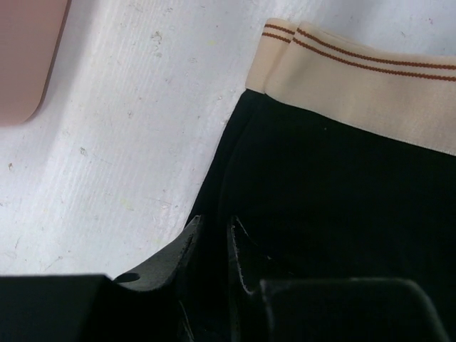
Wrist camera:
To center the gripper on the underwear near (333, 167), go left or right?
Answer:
Right.
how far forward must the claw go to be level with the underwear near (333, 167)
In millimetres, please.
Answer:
14 millimetres.
